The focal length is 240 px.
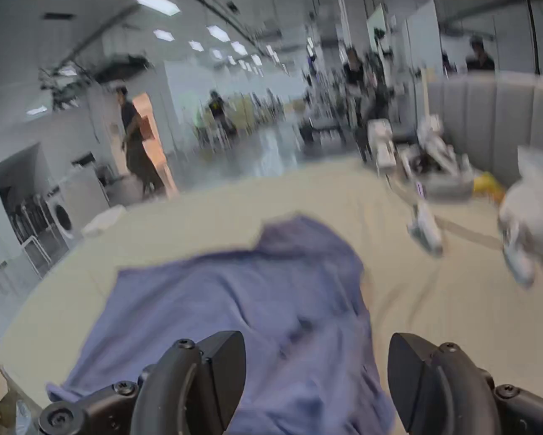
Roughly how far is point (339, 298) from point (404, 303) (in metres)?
0.112

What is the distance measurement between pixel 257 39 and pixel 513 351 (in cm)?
778.4

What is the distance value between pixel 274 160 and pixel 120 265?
10.262 ft

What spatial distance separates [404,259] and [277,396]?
339 mm

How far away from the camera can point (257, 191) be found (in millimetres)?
938

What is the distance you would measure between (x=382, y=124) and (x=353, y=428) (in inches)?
37.02

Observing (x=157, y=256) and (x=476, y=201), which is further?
(x=157, y=256)

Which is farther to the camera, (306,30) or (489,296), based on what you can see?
(306,30)

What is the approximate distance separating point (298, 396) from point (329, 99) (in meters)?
4.180

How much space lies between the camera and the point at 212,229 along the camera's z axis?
743 mm

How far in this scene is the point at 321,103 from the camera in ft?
12.207

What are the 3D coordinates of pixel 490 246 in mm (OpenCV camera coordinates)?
(455, 56, 349)

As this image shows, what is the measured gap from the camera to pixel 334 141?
340.1 centimetres

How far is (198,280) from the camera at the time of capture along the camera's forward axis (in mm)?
529

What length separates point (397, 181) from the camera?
722 mm

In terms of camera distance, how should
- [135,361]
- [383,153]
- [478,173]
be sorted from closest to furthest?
[135,361]
[478,173]
[383,153]

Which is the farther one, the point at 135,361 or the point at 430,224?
the point at 430,224

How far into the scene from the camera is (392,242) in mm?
465

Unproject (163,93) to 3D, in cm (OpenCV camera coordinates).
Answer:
(-333.3, -360.5, 612.1)

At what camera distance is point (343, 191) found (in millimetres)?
745

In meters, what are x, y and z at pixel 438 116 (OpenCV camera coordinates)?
(0.702, -0.459, 0.802)

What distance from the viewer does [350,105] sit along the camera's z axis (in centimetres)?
369.0

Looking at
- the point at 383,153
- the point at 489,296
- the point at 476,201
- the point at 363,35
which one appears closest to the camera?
the point at 489,296
